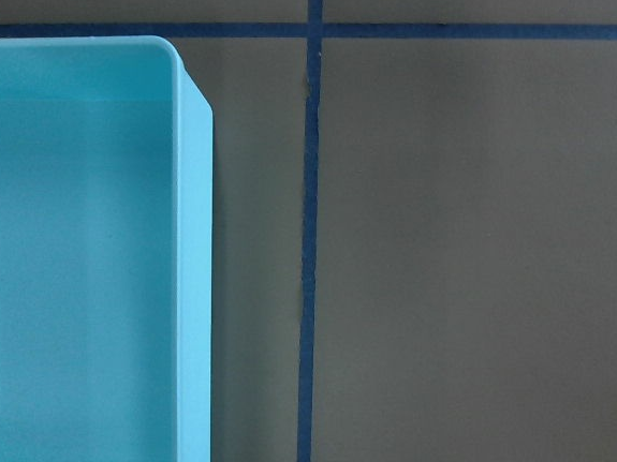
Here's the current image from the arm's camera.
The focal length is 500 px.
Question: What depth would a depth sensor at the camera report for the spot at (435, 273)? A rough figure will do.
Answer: ~36 cm

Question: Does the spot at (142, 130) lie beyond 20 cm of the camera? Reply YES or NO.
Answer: YES

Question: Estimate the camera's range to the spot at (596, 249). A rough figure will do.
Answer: ~35 cm

